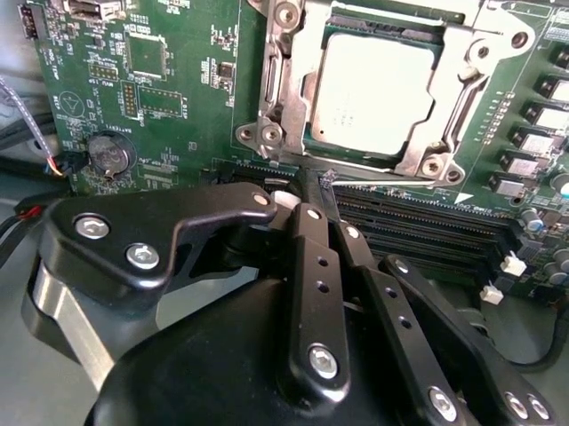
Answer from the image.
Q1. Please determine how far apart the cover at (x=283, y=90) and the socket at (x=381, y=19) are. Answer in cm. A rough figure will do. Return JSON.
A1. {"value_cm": 4}

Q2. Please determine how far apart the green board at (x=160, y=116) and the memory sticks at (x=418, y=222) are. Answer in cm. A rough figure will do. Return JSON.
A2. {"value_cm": 13}

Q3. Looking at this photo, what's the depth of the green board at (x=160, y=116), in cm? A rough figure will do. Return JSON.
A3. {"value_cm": 16}

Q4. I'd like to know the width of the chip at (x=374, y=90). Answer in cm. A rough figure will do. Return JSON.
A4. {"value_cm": 4}

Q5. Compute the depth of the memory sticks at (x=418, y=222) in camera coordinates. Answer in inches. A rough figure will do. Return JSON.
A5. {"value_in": 7}

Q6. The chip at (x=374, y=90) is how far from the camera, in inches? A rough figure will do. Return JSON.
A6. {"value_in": 5}

